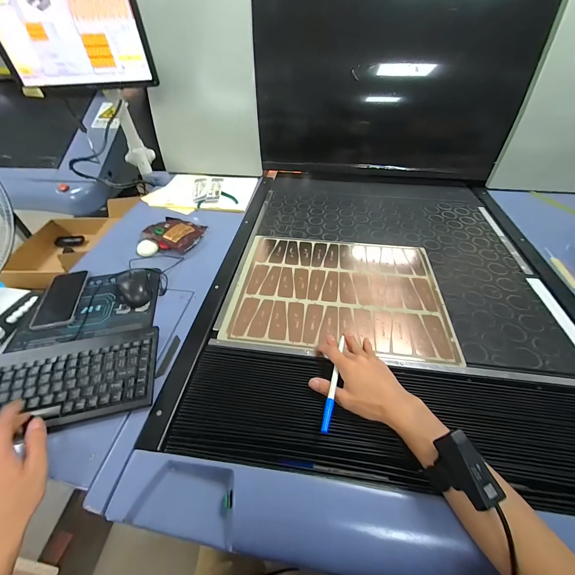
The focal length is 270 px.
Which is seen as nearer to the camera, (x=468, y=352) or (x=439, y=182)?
(x=468, y=352)

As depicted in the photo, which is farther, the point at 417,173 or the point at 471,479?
the point at 417,173

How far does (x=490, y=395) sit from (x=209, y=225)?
31.21 inches

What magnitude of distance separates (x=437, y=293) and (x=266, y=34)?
1.436m

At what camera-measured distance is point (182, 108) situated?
3.163ft

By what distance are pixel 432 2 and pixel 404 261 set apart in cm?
103.4

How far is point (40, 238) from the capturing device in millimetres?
1205

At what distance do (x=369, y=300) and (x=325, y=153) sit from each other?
1311 millimetres

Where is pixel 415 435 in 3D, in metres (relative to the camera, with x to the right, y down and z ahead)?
(0.164, 0.189, 0.350)

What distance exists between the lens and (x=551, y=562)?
0.260m

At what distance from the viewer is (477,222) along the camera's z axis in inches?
32.23

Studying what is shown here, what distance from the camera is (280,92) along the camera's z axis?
146.7cm

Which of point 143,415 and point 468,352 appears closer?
point 143,415

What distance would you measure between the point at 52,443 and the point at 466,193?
128.8 centimetres

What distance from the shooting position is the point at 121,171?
1469 millimetres

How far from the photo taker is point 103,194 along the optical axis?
58.60 inches

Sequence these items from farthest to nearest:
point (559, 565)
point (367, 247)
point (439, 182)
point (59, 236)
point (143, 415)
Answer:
point (59, 236) → point (439, 182) → point (367, 247) → point (143, 415) → point (559, 565)

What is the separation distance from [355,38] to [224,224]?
3.632 ft

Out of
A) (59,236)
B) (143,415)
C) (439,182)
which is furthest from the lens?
(59,236)

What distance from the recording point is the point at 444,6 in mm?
973

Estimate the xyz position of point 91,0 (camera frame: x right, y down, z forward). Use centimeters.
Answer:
(-49.0, -71.8, 68.6)

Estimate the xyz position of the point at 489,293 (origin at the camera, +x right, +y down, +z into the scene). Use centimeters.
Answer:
(44.5, 1.3, 60.4)

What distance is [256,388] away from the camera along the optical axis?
45.8 centimetres
